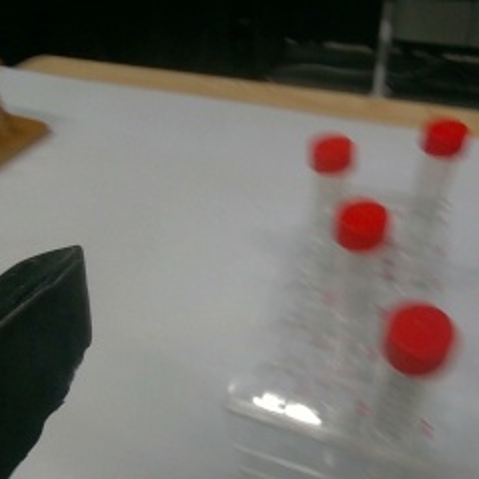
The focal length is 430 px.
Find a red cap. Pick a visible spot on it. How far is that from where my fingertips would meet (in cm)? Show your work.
Where the fingertips would meet: at (289, 272), depth ≈ 11.2 cm
Red cap: at (422, 330), depth ≈ 12.4 cm
Ahead = object depth − fingertip depth = 12.4 − 11.2 = 1.2 cm
Right of the fingertips ≈ 3.9 cm
Down from the fingertips ≈ 1.8 cm
Straight-line distance = √(ahead² + right² + down²) = √(1.2² + 3.9² + 1.8²) = 4.5 cm
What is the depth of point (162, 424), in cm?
24.1
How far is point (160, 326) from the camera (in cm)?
28.8
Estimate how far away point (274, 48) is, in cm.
194.3
